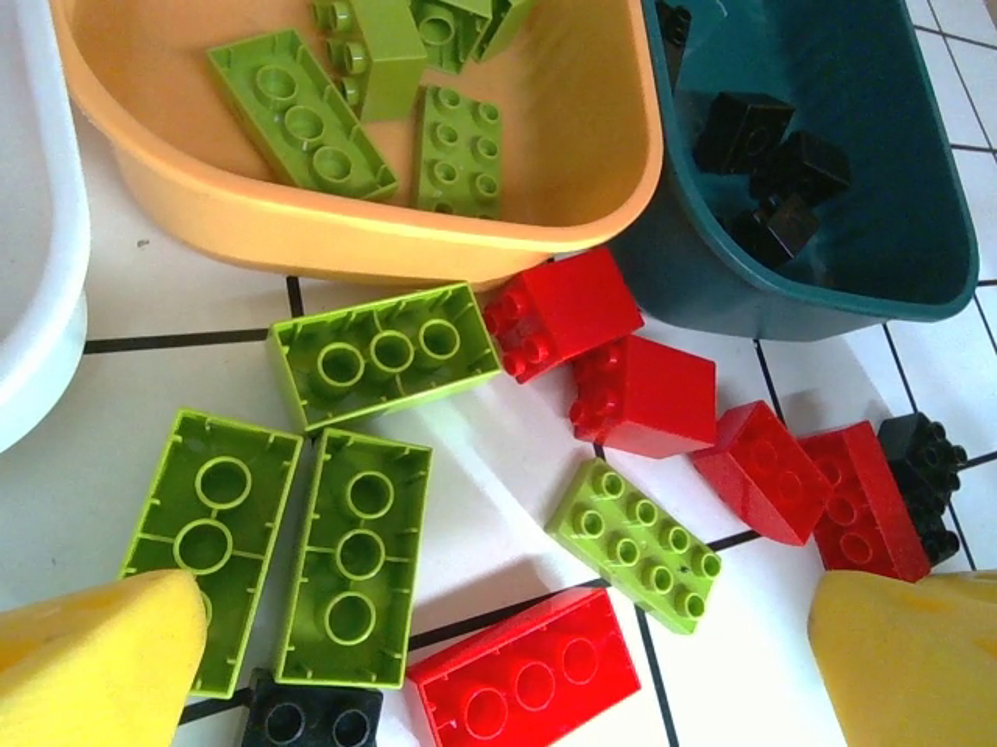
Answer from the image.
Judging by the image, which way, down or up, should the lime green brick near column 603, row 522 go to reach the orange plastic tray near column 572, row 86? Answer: up
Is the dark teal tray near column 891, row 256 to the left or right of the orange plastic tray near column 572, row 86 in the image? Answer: right
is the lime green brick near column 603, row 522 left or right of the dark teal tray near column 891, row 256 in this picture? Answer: left
